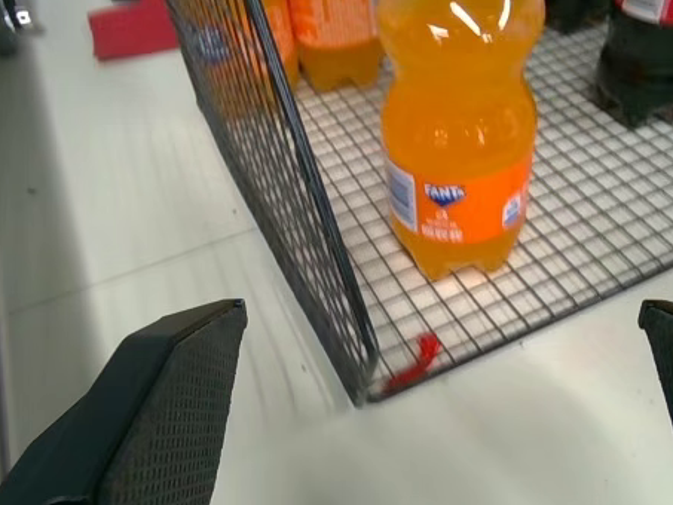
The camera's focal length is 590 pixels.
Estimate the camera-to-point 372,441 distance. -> 21.9cm
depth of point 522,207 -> 24.2cm
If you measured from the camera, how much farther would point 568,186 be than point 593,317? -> 6.0cm
